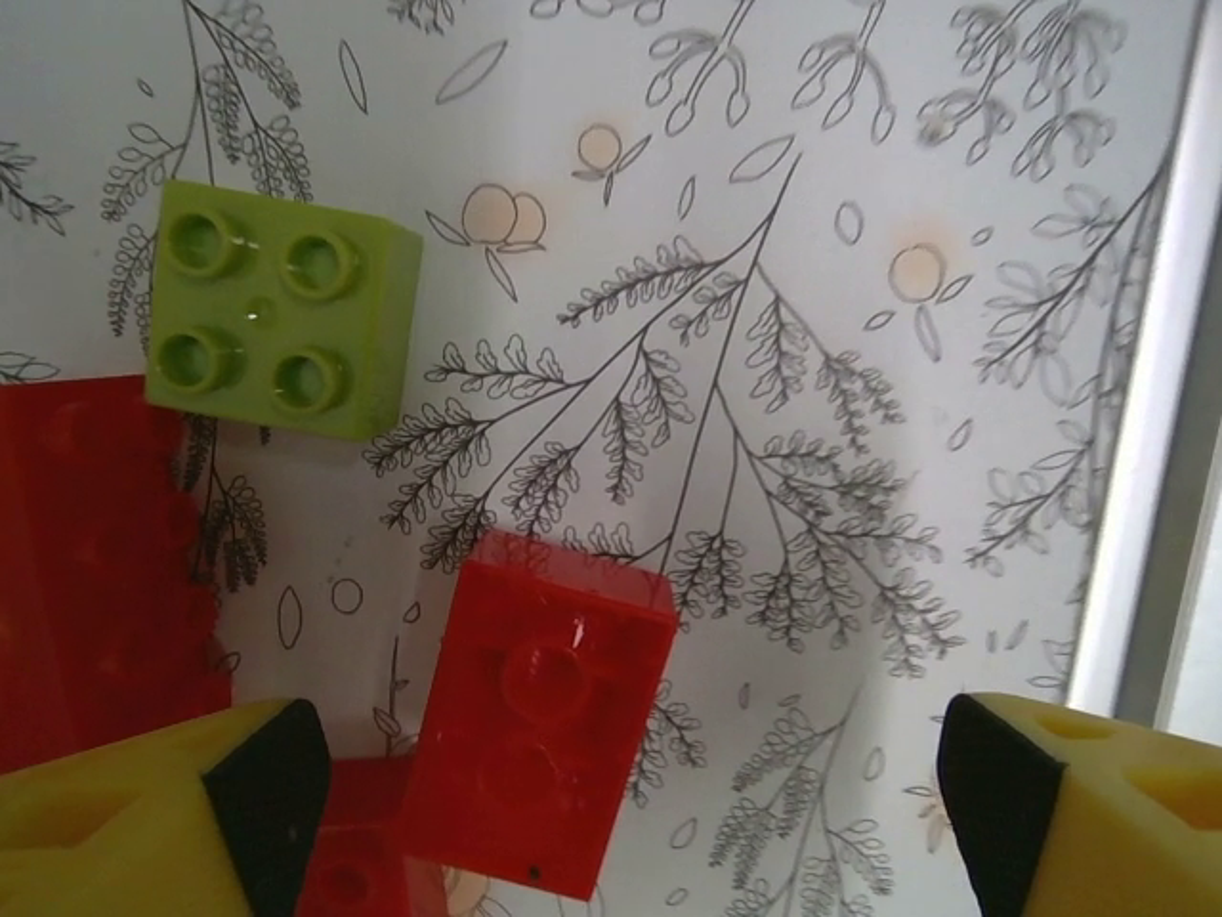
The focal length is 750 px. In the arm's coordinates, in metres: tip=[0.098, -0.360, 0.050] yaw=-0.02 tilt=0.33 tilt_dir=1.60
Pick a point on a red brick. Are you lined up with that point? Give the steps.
Red brick: at (535, 717)
Spot straight below the gripper: (632, 686)
Offset right in the image ~ -0.015 m
Offset up in the image ~ -0.005 m
Image right, in the arm's axes = (cos(yaw), sin(yaw)) = (cos(-0.02), sin(-0.02)) = (1.000, -0.020)
Image up, in the arm's axes = (-sin(yaw), cos(yaw)) = (0.020, 1.000)
Move = offset right * image right + offset up * image up = -0.015 * (1.000, -0.020) + (-0.005) * (0.020, 1.000) = (-0.015, -0.005) m
New position = tip + move = (0.098, -0.360) + (-0.015, -0.005) = (0.083, -0.365) m
Length of the move = sqrt((-0.015)**2 + (-0.005)**2) = 0.016 m
Lined up (within 0.02 m)? 0.016 < 0.02, so yes
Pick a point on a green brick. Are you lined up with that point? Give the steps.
Green brick: at (283, 306)
Spot straight below the gripper: (632, 686)
Offset right in the image ~ -0.048 m
Offset up in the image ~ 0.055 m
Image right, in the arm's axes = (cos(yaw), sin(yaw)) = (cos(-0.02), sin(-0.02)) = (1.000, -0.020)
Image up, in the arm's axes = (-sin(yaw), cos(yaw)) = (0.020, 1.000)
Move = offset right * image right + offset up * image up = -0.048 * (1.000, -0.020) + 0.055 * (0.020, 1.000) = (-0.047, 0.056) m
New position = tip + move = (0.098, -0.360) + (-0.047, 0.056) = (0.051, -0.304) m
Length of the move = sqrt((-0.047)**2 + 0.056**2) = 0.073 m
Lined up (within 0.02 m)? 0.073 >= 0.02, so no
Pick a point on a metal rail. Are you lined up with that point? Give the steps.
Metal rail: at (1146, 383)
Spot straight below the gripper: (632, 686)
Offset right in the image ~ 0.085 m
Offset up in the image ~ 0.042 m
Image right, in the arm's axes = (cos(yaw), sin(yaw)) = (cos(-0.02), sin(-0.02)) = (1.000, -0.020)
Image up, in the arm's axes = (-sin(yaw), cos(yaw)) = (0.020, 1.000)
Move = offset right * image right + offset up * image up = 0.085 * (1.000, -0.020) + 0.042 * (0.020, 1.000) = (0.086, 0.040) m
New position = tip + move = (0.098, -0.360) + (0.086, 0.040) = (0.184, -0.320) m
Length of the move = sqrt(0.086**2 + 0.040**2) = 0.095 m
Lined up (within 0.02 m)? 0.095 >= 0.02, so no
